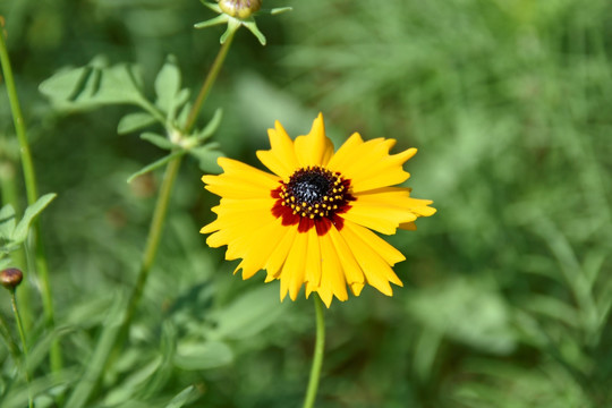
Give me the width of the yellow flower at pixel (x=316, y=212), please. 4.1 centimetres
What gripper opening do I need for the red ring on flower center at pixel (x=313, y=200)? 1.4 centimetres
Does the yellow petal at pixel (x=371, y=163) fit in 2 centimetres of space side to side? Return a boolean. true
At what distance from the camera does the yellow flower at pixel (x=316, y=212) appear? 17.1 centimetres
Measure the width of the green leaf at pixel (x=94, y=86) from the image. 0.9 centimetres
